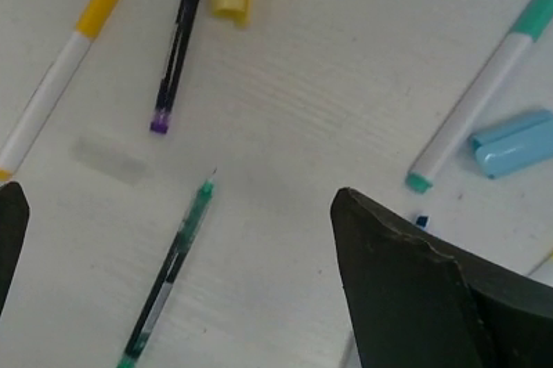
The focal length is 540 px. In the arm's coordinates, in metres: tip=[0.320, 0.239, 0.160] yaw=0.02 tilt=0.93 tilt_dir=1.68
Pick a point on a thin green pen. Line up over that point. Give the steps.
Thin green pen: pixel (192, 220)
Going straight down, the gripper lands at: (222, 179)
Error right in the picture ≈ -0.015 m
Error up in the picture ≈ -0.022 m
Picture right, in the arm's axes = (cos(yaw), sin(yaw)) = (cos(0.02), sin(0.02)) = (1.000, 0.020)
Picture up, in the arm's axes = (-sin(yaw), cos(yaw)) = (-0.020, 1.000)
Move = error right × picture right + error up × picture up = -0.015 × (1.000, 0.020) + (-0.022) × (-0.020, 1.000) = (-0.015, -0.022) m
New position = tip + move = (0.320, 0.239) + (-0.015, -0.022) = (0.305, 0.217) m
Length of the move = √((-0.015)² + (-0.022)²) = 0.027 m
Lined up before the move (within 0.02 m)? 0.027 ≥ 0.02, so no
